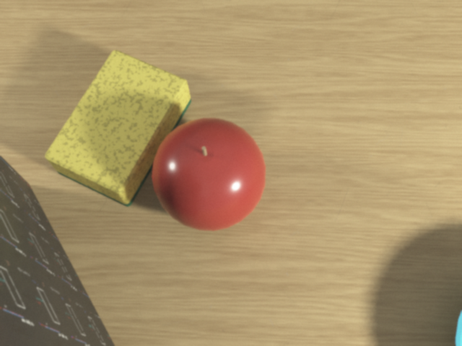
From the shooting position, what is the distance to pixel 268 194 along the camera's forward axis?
49.1cm

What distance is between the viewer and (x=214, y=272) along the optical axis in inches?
18.51

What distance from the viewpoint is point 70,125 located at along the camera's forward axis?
48.1 centimetres

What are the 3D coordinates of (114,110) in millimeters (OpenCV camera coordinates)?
(-90, -48, 484)

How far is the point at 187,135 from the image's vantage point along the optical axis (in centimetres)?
43.3

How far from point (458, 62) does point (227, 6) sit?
0.20 metres

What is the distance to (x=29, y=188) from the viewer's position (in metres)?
0.49

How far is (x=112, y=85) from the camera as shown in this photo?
492 millimetres

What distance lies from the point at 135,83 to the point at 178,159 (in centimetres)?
9.9

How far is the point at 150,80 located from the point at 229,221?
0.14 m

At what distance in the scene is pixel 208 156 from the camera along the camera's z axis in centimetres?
42.2

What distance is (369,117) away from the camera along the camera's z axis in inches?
20.10

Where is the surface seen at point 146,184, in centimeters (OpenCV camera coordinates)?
(-6.7, 0.9, 49.8)

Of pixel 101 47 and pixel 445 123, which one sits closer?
pixel 445 123

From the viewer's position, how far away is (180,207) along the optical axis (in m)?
0.43

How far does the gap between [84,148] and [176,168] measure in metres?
0.09

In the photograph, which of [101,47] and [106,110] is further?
[101,47]

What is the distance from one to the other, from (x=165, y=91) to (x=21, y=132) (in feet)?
0.43

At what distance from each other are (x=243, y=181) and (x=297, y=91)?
129mm

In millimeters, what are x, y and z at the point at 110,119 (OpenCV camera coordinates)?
(-92, -41, 481)

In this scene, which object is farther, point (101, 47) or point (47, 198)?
point (101, 47)
